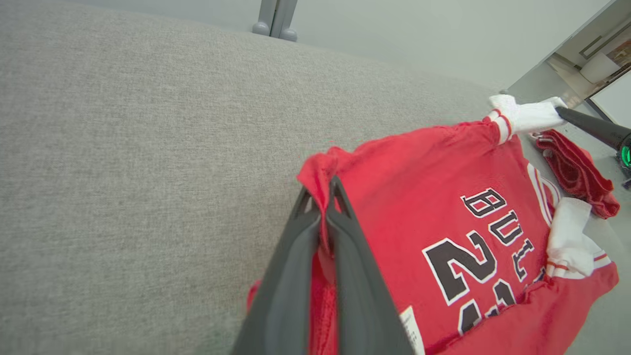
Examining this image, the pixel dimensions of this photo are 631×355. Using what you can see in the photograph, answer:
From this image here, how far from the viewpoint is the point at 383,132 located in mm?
255

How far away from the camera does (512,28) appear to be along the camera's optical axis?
71.1cm

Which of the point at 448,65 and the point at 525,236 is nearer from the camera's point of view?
the point at 525,236

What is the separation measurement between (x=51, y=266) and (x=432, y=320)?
23.1cm

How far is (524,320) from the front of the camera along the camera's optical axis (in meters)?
0.187

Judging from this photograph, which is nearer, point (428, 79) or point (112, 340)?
point (112, 340)

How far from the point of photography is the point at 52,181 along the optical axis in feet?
0.418

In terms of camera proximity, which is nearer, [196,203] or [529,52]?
[196,203]

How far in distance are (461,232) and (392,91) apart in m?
0.193

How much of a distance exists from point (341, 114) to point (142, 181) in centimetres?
18.0

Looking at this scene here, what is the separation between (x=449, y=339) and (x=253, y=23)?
2.118ft

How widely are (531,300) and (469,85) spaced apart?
0.406 metres

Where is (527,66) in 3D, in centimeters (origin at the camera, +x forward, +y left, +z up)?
(86.4, -80.4, 38.5)

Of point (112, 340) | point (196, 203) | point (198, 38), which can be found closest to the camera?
point (112, 340)

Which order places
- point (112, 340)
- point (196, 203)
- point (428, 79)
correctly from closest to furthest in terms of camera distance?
1. point (112, 340)
2. point (196, 203)
3. point (428, 79)

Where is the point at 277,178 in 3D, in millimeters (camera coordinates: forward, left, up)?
(179, 28, -7)

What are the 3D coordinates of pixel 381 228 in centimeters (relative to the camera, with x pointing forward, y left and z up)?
(19.1, -5.4, -4.8)

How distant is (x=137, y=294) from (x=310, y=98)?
0.673ft

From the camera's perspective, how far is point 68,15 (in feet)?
0.662

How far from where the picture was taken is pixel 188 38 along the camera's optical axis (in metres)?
0.234

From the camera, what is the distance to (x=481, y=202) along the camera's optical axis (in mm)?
253

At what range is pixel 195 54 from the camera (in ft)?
0.728

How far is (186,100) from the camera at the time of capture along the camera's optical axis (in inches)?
7.41
